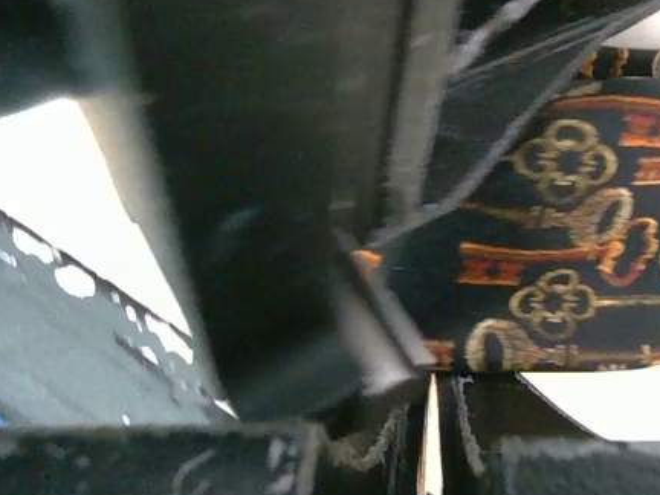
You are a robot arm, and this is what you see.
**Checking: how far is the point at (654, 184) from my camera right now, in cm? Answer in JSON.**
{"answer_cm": 9.5}

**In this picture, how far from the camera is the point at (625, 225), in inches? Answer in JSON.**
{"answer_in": 3.7}

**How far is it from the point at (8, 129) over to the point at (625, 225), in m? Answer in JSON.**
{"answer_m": 0.165}

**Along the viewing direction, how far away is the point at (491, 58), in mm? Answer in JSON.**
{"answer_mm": 84}

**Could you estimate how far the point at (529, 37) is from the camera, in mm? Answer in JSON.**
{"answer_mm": 86}

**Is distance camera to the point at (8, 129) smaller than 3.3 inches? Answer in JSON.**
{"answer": false}

